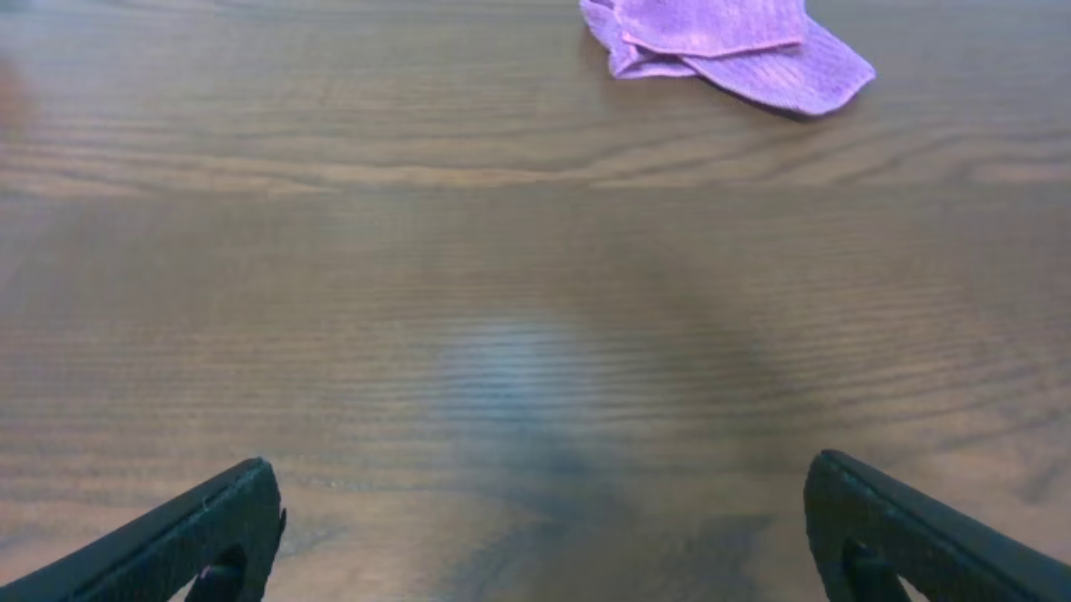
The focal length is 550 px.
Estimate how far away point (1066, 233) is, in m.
0.286
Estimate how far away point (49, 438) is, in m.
0.212
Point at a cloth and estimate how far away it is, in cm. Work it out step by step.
Location: (748, 44)
Endpoints: (609, 57), (860, 57)
Size in pixels = 860 - 609 = 251 px
Actual size ≈ 16.8 cm
Distance from the camera = focal length × actual size / size in pixels = 550 × 16.8 / 251 = 36.8 cm
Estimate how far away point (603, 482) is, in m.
0.205
